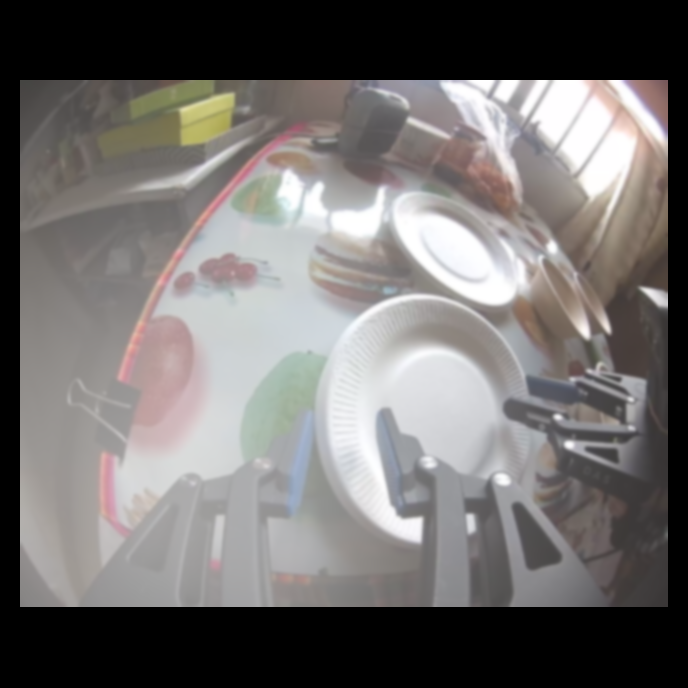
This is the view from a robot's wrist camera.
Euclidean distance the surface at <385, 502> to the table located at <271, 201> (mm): 280
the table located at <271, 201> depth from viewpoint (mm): 221
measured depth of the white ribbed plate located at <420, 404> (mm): 157
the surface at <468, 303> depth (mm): 205
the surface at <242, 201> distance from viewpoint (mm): 211
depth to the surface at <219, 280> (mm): 169
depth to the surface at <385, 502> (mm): 117
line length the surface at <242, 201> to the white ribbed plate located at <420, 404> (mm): 254
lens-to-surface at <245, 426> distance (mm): 134
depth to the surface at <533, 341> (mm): 225
